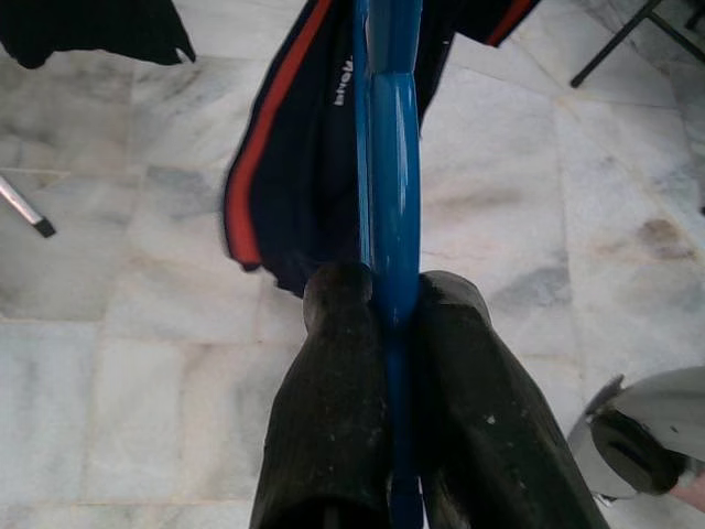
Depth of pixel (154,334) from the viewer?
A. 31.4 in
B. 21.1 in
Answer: A
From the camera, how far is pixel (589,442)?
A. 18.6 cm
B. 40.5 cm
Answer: B
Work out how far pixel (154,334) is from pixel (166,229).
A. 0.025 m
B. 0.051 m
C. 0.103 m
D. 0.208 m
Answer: D
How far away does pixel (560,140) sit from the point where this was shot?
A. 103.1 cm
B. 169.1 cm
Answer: A
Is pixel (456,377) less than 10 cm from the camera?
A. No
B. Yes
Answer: B
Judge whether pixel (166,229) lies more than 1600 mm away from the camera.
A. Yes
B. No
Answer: B
